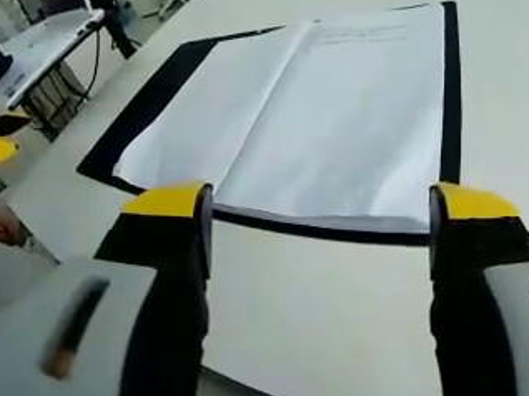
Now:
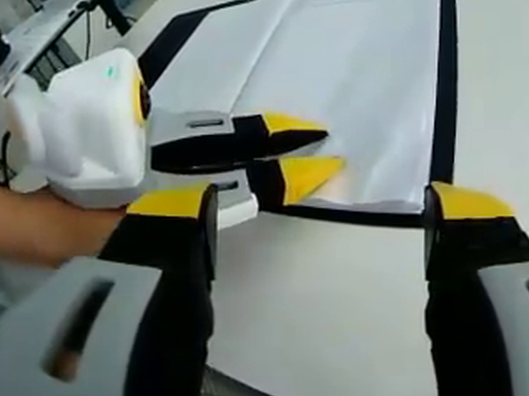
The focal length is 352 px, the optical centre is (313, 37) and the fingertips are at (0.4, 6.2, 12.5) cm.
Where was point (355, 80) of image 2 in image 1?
[364, 115]
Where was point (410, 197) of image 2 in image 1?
[417, 215]
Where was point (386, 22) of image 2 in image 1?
[395, 60]
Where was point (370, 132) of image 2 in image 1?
[379, 159]
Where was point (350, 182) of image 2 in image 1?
[359, 199]
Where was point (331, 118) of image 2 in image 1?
[341, 148]
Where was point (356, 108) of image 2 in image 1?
[366, 139]
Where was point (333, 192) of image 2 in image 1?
[344, 212]
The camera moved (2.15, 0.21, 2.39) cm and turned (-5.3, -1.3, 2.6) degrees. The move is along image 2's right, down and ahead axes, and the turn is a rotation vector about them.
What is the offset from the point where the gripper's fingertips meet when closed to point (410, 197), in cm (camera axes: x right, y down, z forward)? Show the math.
Same point in image 1: (417, 215)
Lens distortion: too large to triangulate
Depth ≈ 18.7 cm
Right of the camera ≈ 5.7 cm
Down from the camera ≈ 9.4 cm
From the fingertips = (right, down, depth) - fingertips = (5.7, 9.4, 18.7) - (0.4, 6.2, 12.5) = (5.3, 3.2, 6.2) cm
If I closed now, would that point be between the fingertips? no
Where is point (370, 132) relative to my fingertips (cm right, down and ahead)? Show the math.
Same point in image 1: (379, 159)
Lens distortion: too large to triangulate
Depth ≈ 23.6 cm
Right of the camera ≈ 4.0 cm
Down from the camera ≈ 6.6 cm
From the fingertips = (right, down, depth) - fingertips = (4.0, 6.6, 23.6) - (0.4, 6.2, 12.5) = (3.6, 0.4, 11.1) cm
If I closed now, would that point be between the fingertips? no
